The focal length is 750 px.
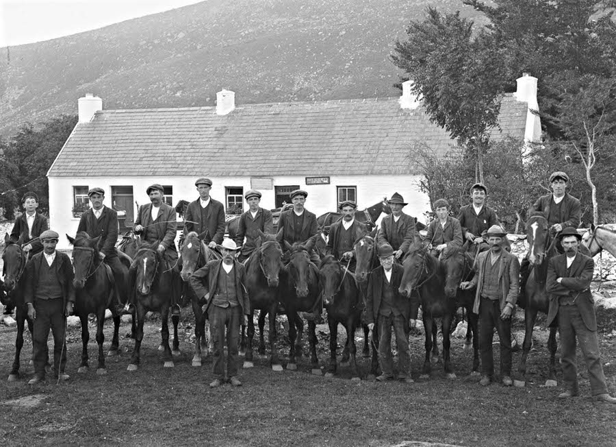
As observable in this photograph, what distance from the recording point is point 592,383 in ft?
32.2

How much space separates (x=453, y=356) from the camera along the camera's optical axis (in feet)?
44.1

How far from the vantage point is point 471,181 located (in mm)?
21062

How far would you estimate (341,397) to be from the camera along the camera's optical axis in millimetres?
10172

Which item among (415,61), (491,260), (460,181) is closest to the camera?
(491,260)

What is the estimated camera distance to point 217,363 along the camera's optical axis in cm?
1085

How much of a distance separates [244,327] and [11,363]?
3.98 m

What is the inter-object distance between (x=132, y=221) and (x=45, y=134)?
1221cm

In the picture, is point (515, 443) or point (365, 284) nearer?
point (515, 443)

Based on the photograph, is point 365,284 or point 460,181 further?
point 460,181

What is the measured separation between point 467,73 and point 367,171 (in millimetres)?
10044

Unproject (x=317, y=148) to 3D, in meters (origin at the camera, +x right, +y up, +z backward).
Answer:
(0.37, 3.01, -30.17)

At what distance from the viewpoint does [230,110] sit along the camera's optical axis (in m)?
34.0

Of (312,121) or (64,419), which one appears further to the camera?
(312,121)

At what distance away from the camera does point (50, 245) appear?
432 inches

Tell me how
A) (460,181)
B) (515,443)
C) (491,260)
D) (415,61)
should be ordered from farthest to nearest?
(415,61), (460,181), (491,260), (515,443)

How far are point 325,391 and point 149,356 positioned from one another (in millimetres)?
4120

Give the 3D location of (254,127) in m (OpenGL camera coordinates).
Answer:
(-2.31, 4.11, -32.38)

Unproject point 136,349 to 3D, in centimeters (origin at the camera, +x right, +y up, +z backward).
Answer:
(-281, -207, -1234)

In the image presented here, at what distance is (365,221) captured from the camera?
1719 centimetres

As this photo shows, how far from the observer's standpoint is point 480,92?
18906mm

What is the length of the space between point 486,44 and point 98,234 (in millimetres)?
20482

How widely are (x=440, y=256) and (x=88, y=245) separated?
216 inches
